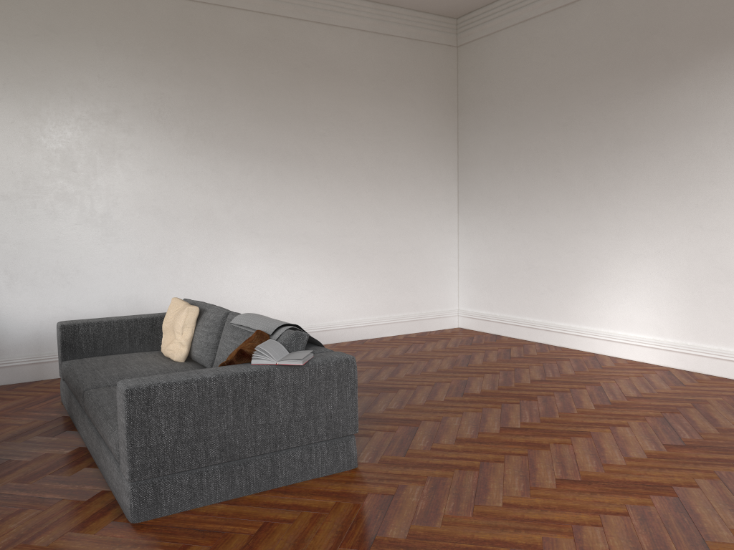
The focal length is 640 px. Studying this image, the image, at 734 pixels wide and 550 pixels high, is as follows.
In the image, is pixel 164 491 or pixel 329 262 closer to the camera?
pixel 164 491

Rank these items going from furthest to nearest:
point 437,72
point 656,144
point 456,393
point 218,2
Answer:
1. point 437,72
2. point 218,2
3. point 656,144
4. point 456,393

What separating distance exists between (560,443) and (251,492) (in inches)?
75.4

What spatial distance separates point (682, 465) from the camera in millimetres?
3540

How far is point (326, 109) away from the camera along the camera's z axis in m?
7.26

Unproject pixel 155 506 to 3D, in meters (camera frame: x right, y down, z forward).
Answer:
(-1.00, 1.03, 3.00)

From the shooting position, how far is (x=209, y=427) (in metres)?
3.11

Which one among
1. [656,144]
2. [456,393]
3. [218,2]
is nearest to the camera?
[456,393]

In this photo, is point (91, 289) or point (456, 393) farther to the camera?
point (91, 289)

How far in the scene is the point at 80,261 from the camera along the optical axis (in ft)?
19.7

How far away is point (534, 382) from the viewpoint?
5.46 m

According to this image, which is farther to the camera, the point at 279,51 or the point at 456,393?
the point at 279,51

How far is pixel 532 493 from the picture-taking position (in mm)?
3205

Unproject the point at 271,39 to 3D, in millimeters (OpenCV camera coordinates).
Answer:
(-1032, -2696, 6851)

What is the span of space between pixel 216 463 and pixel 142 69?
14.8 feet

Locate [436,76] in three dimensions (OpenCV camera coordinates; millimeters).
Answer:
(876, -2686, 8050)

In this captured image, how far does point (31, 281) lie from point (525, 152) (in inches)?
210

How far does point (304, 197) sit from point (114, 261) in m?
2.16

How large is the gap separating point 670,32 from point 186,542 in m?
5.75

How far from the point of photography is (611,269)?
6.44m

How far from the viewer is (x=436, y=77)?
8045 millimetres

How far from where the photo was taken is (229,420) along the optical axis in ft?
10.4

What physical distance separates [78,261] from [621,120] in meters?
5.41
